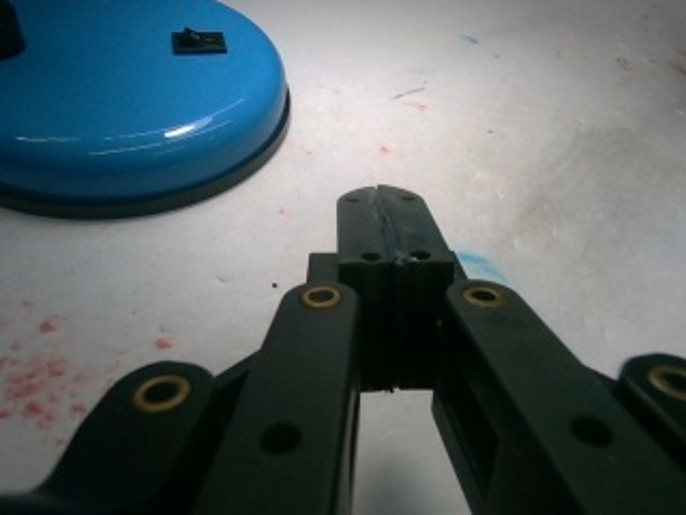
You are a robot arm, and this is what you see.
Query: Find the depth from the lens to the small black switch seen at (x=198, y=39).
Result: 0.196 m, roughly.
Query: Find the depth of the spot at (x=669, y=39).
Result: 0.343 m, roughly.
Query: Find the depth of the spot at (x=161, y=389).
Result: 0.062 m, roughly.
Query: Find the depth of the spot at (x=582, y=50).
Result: 0.308 m, roughly.
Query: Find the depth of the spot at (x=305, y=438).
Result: 0.051 m, roughly.
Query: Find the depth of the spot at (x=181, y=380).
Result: 0.062 m, roughly.
